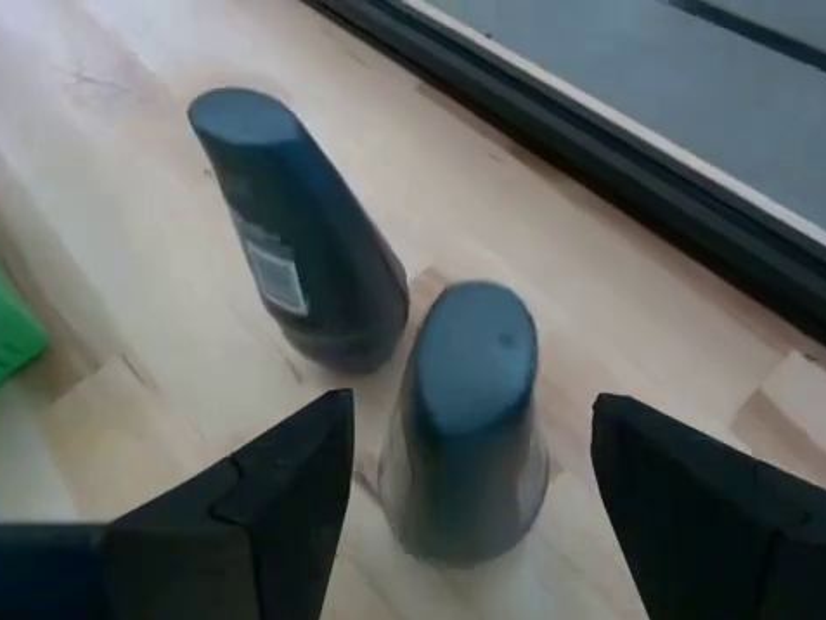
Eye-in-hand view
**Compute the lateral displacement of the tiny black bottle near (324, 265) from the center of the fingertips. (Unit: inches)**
1.4 in left.

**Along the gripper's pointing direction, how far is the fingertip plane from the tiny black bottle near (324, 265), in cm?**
4.1 cm.

